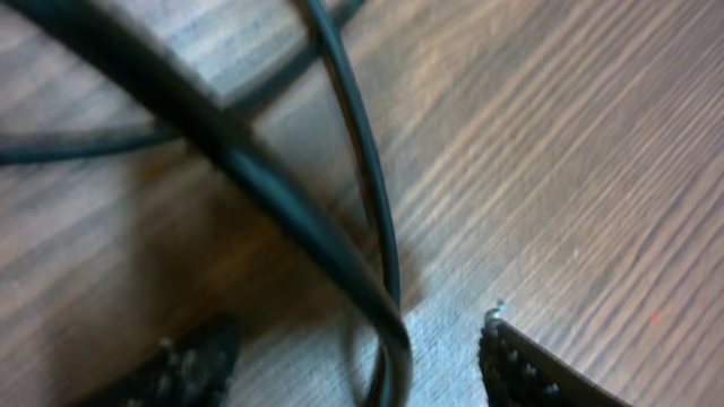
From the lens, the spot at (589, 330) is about 13.3 cm away.
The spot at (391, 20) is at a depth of 9.9 cm.
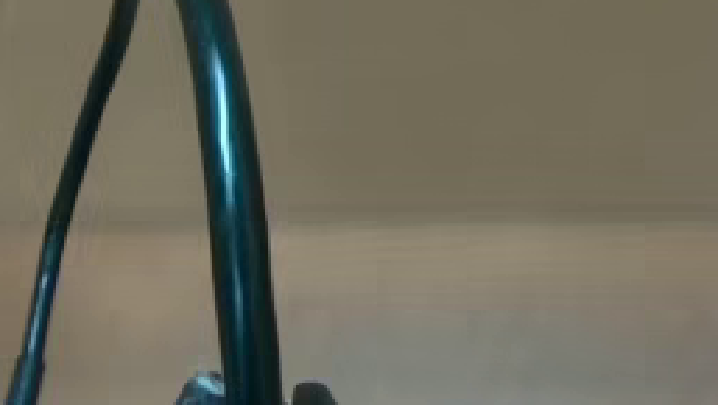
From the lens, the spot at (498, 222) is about 68.0 cm away.
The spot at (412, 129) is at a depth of 60.9 cm.
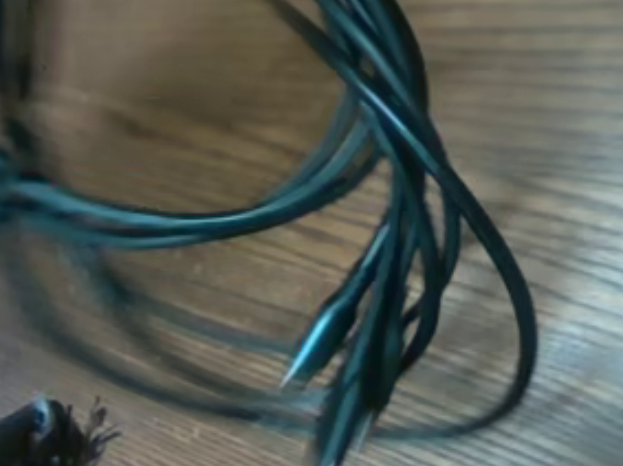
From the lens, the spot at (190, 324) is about 32.9 cm away.
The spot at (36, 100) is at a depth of 40.3 cm.
